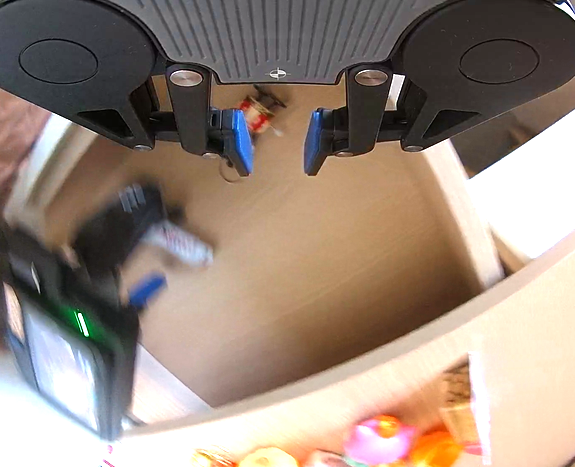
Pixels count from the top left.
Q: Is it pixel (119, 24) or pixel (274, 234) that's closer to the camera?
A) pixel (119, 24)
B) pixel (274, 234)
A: A
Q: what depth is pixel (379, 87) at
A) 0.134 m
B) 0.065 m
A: B
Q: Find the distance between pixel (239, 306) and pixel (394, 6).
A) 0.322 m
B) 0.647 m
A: A
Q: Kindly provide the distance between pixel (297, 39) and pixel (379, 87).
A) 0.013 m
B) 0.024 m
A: B
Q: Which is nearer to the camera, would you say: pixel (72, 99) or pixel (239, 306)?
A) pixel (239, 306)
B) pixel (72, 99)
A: B
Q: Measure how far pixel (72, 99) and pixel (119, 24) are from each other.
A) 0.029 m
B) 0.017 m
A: A
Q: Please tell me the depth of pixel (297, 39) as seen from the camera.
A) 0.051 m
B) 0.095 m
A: A
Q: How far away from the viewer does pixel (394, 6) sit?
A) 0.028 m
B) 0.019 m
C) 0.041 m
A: C
